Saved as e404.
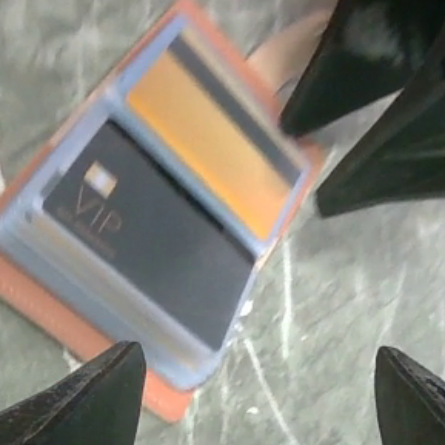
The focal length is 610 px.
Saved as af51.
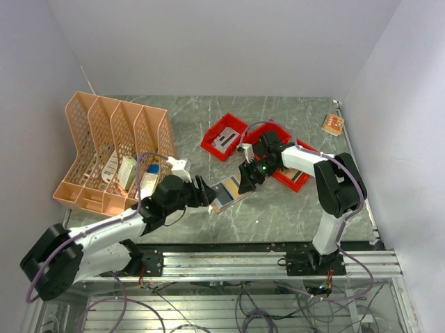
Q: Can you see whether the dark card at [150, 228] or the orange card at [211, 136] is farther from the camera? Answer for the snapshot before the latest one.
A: It's the orange card.
